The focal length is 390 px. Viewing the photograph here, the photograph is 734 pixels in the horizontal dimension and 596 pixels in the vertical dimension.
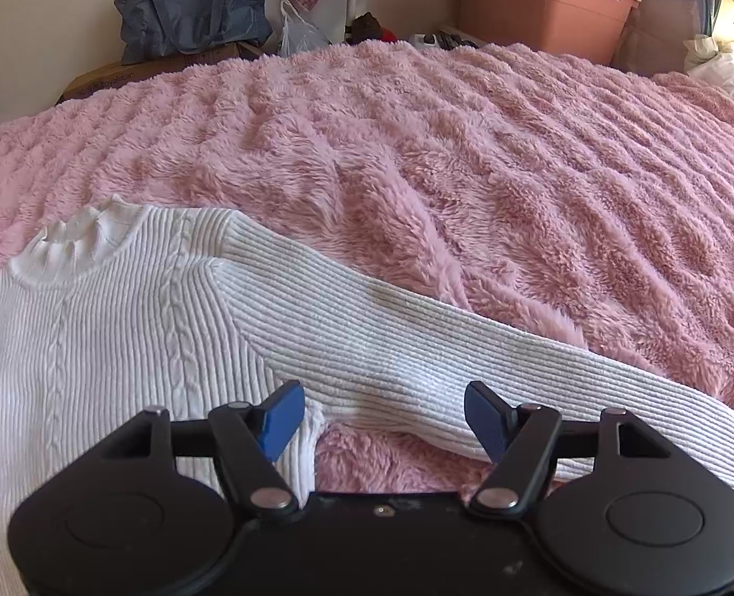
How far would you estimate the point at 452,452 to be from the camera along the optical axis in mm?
190

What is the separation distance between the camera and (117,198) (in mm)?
290

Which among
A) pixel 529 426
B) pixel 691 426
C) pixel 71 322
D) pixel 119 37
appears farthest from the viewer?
pixel 119 37

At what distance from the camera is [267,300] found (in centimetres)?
23.7

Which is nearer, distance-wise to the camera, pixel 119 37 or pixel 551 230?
pixel 551 230

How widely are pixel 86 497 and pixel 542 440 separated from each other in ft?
0.315

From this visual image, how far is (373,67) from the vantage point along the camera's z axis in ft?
1.812

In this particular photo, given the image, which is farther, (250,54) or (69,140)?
(250,54)

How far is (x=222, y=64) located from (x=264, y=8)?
0.789m

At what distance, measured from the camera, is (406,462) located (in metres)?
0.186

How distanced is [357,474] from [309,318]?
0.315ft

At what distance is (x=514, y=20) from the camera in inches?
36.33

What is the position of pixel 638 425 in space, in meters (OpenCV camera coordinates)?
(0.068, 0.033, 0.076)

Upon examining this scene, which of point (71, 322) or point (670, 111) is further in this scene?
point (670, 111)

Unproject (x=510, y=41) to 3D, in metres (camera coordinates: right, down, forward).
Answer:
(0.450, -0.826, 0.980)

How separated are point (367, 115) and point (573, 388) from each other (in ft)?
1.212

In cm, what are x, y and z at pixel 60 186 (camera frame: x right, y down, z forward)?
(-34.9, -12.4, 32.3)

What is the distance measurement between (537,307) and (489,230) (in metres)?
0.084

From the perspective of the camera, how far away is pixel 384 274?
0.254 m

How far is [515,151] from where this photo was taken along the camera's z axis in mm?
367

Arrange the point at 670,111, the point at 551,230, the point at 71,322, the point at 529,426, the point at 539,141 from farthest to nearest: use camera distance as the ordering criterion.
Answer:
1. the point at 670,111
2. the point at 539,141
3. the point at 551,230
4. the point at 71,322
5. the point at 529,426

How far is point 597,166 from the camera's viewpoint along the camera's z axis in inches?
14.20

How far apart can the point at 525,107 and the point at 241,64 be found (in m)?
0.473
